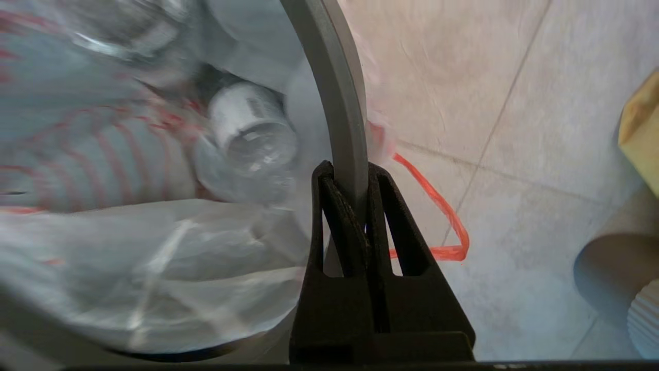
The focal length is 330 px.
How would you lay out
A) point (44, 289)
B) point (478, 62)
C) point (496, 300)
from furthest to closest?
point (496, 300), point (478, 62), point (44, 289)

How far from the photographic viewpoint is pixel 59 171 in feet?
0.647

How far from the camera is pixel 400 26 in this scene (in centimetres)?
39.5

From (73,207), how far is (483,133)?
0.440 meters

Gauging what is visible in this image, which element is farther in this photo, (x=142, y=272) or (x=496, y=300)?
(x=496, y=300)

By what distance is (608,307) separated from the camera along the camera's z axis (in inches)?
17.73

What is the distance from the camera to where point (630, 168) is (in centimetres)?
46.0

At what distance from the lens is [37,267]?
0.186 metres

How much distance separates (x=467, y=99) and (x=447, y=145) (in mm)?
64

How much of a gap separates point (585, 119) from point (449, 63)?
0.203 metres

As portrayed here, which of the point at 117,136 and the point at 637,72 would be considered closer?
the point at 117,136

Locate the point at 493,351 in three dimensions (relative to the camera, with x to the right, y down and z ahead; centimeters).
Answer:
(27.8, 28.0, 56.3)

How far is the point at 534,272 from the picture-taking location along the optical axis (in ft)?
1.684

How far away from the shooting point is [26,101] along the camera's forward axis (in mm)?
195

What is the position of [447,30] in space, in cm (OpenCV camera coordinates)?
(14.0, -18.8, 39.7)

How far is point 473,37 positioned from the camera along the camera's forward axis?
0.401 metres

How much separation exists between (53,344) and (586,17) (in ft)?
1.915
